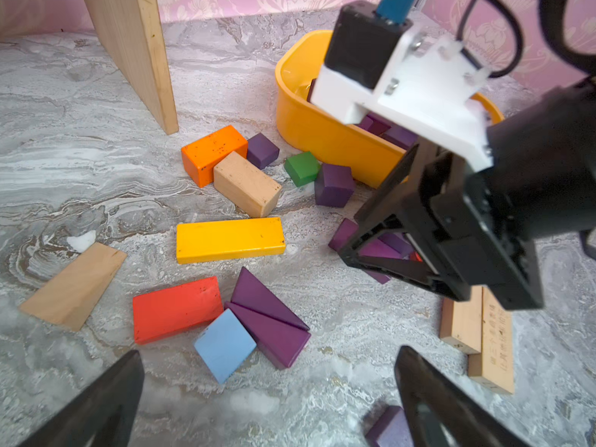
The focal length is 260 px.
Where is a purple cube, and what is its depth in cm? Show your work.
Pixel: (335, 183)
Edge pixels: (331, 206), (337, 165)
Size in pixels = sqrt((337 - 331)^2 + (206 - 165)^2) = 41 px
Physical size ≈ 3.9 cm
Depth = focal length * physical size / size in pixels = 260 * 3.9 / 41 = 24.7 cm
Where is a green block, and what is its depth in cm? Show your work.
Pixel: (302, 164)
Edge pixels: (288, 174), (318, 162)
Size in pixels = sqrt((318 - 288)^2 + (174 - 162)^2) = 32 px
Physical size ≈ 3.5 cm
Depth = focal length * physical size / size in pixels = 260 * 3.5 / 32 = 28.4 cm
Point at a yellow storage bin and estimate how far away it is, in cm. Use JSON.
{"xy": [343, 145], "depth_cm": 25.5}
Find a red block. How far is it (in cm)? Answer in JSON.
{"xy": [170, 310], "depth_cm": 18.3}
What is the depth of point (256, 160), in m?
0.272
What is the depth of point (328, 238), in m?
0.250
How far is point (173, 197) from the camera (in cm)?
24.7
